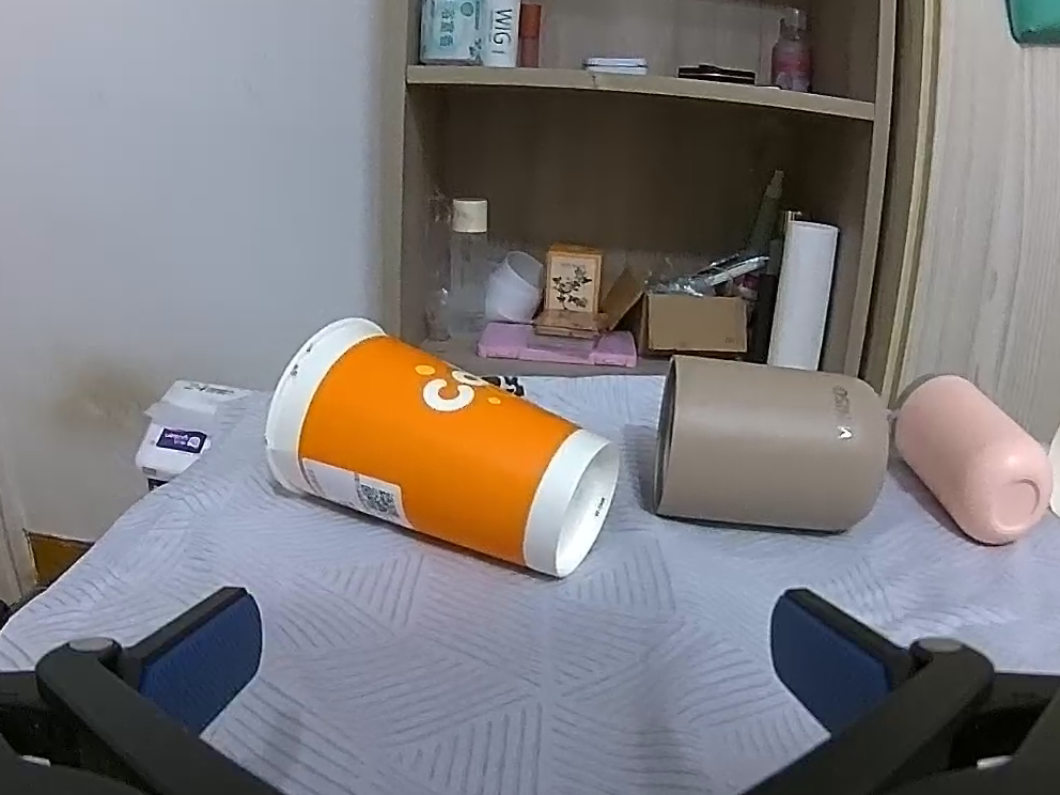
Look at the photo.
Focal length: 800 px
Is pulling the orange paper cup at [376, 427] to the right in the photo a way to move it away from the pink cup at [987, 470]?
No
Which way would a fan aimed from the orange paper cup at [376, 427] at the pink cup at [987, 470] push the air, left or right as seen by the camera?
Right
